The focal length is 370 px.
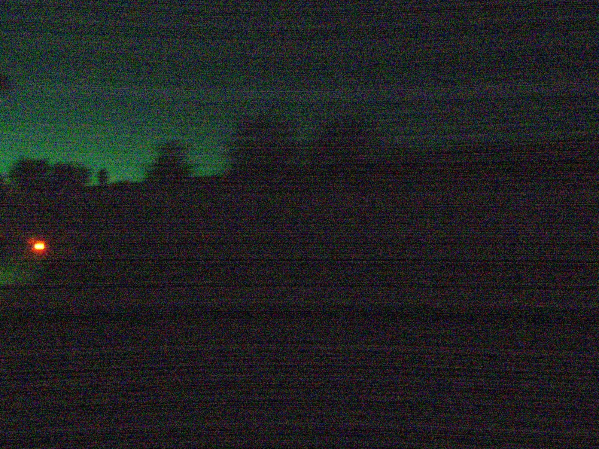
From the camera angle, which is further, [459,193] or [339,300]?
[459,193]

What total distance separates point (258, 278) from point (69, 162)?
108ft

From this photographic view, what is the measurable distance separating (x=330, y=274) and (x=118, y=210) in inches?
807

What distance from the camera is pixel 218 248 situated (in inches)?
666

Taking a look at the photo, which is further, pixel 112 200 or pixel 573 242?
pixel 112 200

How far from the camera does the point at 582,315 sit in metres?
7.42

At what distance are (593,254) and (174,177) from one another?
21.9 metres

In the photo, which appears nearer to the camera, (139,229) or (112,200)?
(139,229)

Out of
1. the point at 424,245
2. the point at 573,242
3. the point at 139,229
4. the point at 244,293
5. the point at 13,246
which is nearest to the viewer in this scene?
the point at 13,246

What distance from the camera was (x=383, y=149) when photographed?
18.3 m

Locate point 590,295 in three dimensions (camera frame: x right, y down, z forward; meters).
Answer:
(6.64, 1.57, 8.74)

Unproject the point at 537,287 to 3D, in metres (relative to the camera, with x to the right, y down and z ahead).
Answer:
(6.10, 1.57, 9.78)

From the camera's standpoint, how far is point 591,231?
10864 mm

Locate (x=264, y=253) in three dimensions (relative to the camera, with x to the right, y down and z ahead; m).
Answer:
(-1.52, 1.19, 15.52)

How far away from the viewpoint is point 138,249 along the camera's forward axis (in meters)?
17.6

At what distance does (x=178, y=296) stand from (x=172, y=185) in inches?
623

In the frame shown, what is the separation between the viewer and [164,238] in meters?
19.0

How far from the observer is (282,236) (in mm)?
15441

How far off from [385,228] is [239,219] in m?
8.19

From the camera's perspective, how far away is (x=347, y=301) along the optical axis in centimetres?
844

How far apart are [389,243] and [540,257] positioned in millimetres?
4520

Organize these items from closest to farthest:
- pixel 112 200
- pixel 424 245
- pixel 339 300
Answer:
pixel 339 300 < pixel 424 245 < pixel 112 200

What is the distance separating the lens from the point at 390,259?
1278 centimetres
